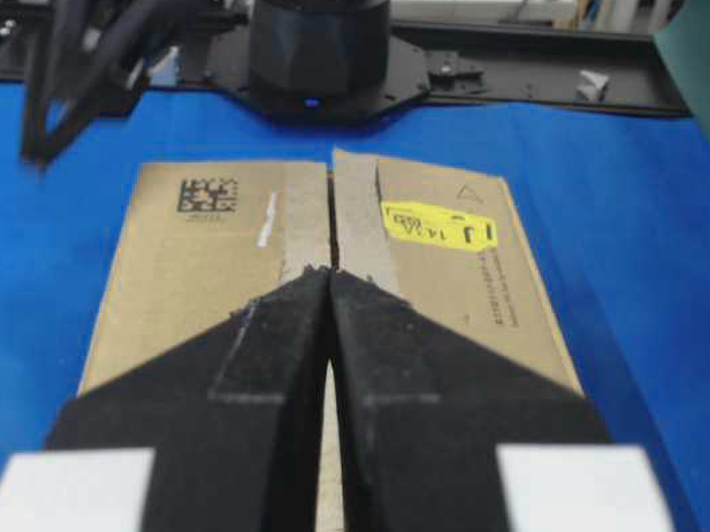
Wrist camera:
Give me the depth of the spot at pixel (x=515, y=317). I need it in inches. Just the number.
15.9
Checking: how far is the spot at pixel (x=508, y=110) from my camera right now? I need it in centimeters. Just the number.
79.9
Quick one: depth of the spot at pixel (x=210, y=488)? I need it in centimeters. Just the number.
8.1
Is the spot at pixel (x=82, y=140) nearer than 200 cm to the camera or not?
Yep
